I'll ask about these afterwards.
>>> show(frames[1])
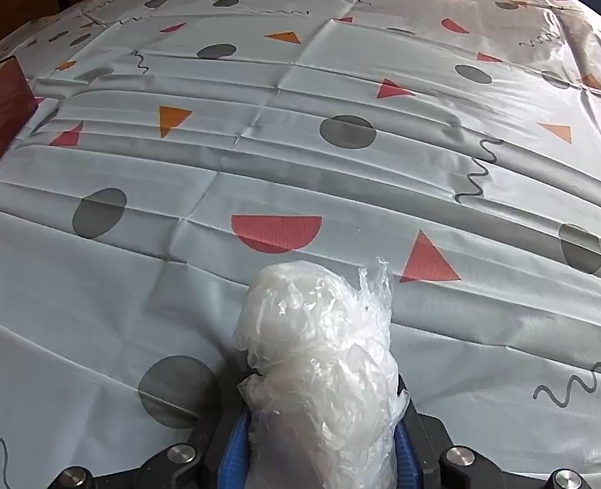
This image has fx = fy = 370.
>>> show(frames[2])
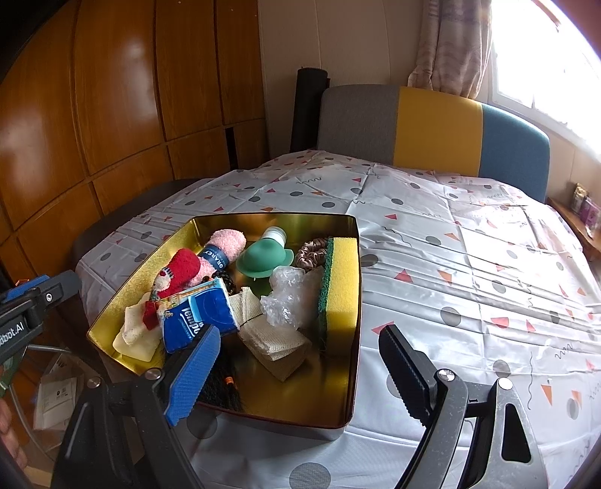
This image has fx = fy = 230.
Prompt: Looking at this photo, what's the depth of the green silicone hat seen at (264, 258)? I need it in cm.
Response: 28.1 cm.

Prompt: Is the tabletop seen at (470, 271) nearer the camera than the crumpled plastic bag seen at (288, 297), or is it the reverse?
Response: The crumpled plastic bag, I think.

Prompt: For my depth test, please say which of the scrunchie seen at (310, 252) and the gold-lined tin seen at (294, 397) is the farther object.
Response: That's the scrunchie.

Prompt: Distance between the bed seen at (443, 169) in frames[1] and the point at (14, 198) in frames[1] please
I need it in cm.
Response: 24.5 cm

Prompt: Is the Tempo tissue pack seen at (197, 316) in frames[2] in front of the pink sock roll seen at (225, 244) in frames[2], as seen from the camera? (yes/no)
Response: yes

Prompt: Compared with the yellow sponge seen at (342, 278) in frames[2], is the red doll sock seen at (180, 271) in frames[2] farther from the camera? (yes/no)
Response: yes

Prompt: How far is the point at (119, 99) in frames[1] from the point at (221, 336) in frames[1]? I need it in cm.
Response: About 19.6 cm, straight-line.

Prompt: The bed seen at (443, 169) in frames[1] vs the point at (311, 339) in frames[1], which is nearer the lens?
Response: I'd say the point at (311, 339) in frames[1].

